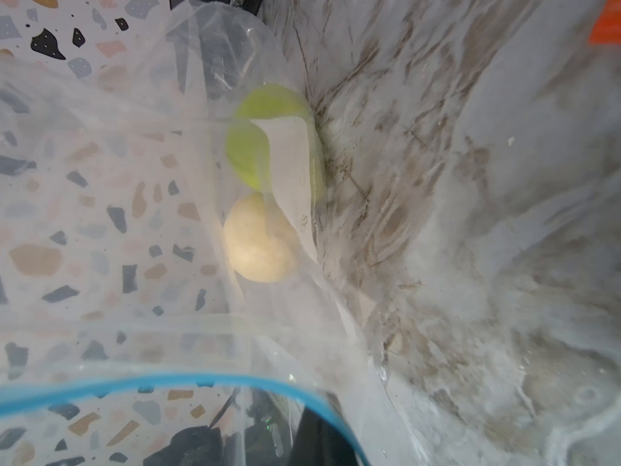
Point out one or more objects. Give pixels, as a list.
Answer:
- white label (292, 171)
- pear (253, 158)

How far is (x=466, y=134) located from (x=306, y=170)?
4.56 inches

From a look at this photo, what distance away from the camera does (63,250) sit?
20.42 inches

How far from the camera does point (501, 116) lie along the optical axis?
0.12 meters

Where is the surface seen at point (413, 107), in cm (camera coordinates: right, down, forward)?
(5.5, -6.3, 15.8)

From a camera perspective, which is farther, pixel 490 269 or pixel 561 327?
pixel 490 269

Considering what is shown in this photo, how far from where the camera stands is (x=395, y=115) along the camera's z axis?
0.555 feet

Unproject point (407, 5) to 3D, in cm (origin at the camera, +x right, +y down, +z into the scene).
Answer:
(5.2, -11.2, 15.7)

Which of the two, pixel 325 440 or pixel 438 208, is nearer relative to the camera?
pixel 325 440

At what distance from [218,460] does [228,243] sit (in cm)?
26.6

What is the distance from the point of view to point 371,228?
19.5cm

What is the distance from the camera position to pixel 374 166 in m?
0.19

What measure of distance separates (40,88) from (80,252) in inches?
10.00

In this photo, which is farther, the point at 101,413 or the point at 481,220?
the point at 101,413

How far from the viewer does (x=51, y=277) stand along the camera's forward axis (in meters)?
0.51

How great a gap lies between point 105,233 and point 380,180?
1.712 feet

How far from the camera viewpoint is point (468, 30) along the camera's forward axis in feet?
0.42

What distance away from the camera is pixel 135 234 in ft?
1.71
